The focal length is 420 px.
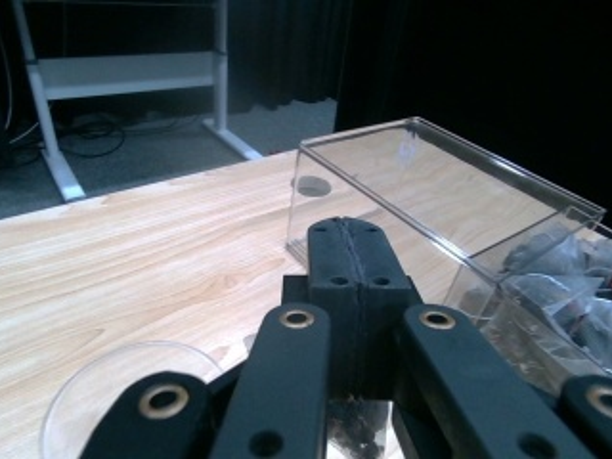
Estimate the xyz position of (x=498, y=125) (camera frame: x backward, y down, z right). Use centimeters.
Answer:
(-108.3, -27.2, 50.0)

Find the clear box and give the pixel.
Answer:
(431, 176)

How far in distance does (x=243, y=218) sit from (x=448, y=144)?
215mm

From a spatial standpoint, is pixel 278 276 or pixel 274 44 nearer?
pixel 278 276

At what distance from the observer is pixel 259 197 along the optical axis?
1.530 feet

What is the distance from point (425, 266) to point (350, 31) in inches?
51.32

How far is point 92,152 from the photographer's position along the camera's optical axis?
5.523 feet

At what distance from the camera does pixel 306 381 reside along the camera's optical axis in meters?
0.057

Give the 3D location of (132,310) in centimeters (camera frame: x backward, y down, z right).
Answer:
(-31.6, 6.2, -13.3)

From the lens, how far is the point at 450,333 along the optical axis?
0.069 metres

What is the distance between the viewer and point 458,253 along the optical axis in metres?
0.247

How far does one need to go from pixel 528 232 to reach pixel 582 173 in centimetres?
79.0

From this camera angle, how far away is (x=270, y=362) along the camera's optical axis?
61 mm

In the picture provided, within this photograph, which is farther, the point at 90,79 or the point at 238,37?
the point at 238,37

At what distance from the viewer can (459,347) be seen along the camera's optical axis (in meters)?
0.066

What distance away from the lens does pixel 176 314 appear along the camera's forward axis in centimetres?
31.9

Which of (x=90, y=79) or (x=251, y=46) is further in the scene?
(x=251, y=46)

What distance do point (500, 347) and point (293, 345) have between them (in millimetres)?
229
